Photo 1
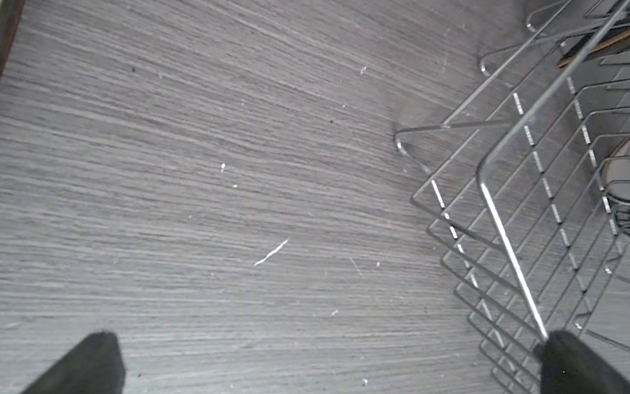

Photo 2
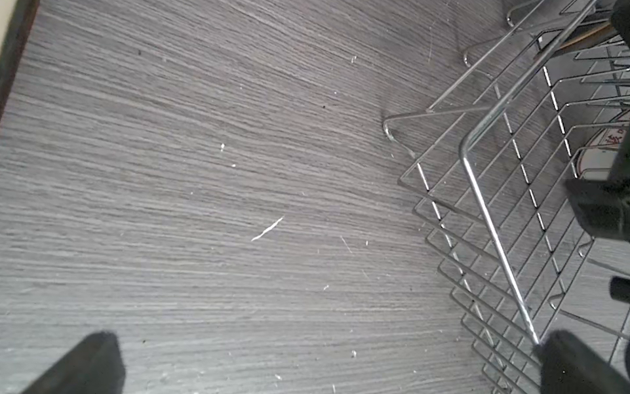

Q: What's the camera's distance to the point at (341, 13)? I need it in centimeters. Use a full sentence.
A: The camera is separated from the point at (341, 13) by 29.1cm.
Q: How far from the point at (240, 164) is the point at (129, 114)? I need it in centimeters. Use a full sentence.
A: The actual distance between the point at (129, 114) and the point at (240, 164) is close to 6.8cm.
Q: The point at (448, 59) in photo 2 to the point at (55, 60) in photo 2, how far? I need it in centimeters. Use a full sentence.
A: The point at (448, 59) in photo 2 and the point at (55, 60) in photo 2 sit about 29.1cm from each other.
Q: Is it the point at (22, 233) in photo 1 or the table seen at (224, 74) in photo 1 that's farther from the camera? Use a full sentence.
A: Given the point at (22, 233) in photo 1 and the table seen at (224, 74) in photo 1, the farther one from the lens is the table seen at (224, 74) in photo 1.
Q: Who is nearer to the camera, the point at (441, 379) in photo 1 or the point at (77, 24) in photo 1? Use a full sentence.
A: Comparing the point at (441, 379) in photo 1 with the point at (77, 24) in photo 1, the nearer to the camera is the point at (77, 24) in photo 1.
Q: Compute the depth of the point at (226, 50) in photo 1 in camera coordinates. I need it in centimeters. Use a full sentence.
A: The camera's distance to the point at (226, 50) in photo 1 comes out to 23.4cm.
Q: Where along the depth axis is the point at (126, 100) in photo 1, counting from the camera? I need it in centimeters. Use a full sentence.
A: The point at (126, 100) in photo 1 appears at a camera distance of 21.1cm.
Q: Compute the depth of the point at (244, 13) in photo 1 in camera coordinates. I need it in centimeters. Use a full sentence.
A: The point at (244, 13) in photo 1 has a depth from the camera of 23.7cm.
